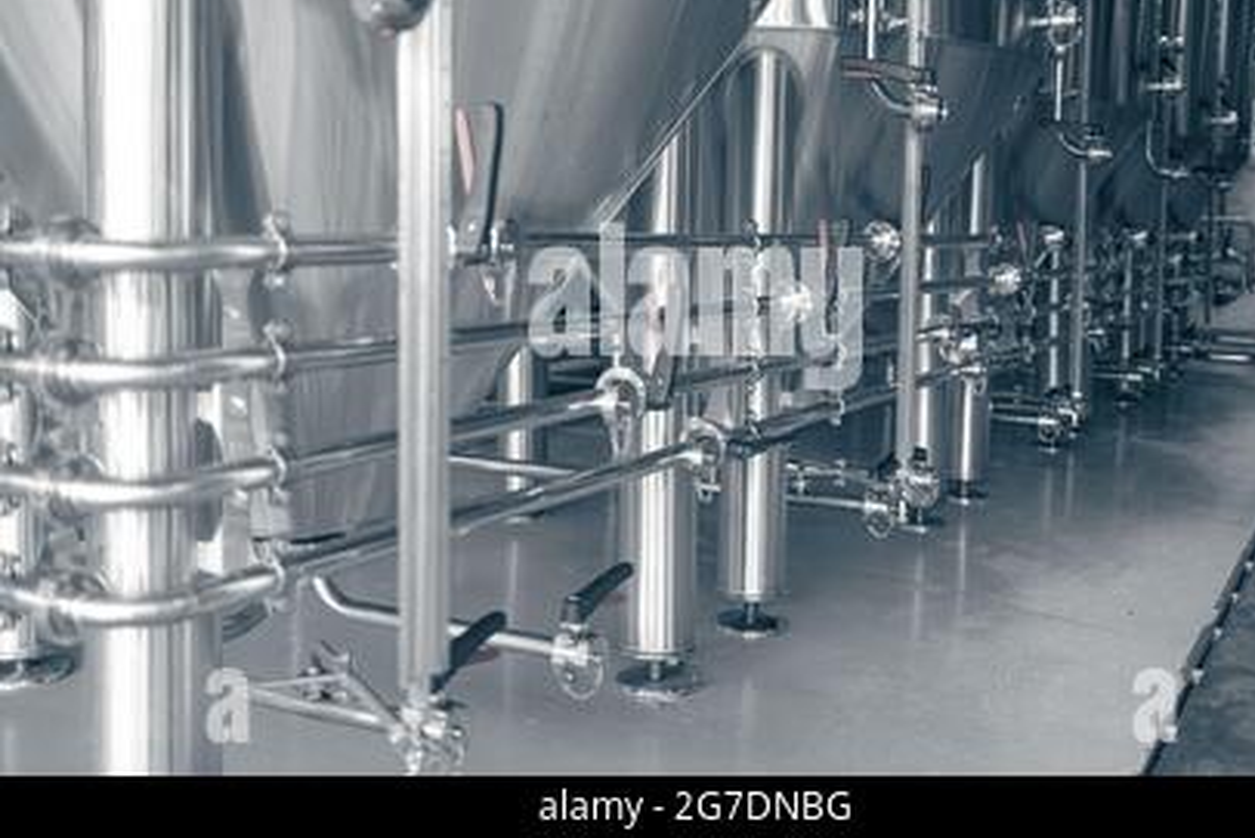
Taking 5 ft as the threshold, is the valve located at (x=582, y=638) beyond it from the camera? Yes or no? yes
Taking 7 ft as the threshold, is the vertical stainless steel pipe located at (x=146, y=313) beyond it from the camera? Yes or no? yes
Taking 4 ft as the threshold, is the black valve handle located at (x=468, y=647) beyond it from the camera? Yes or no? yes
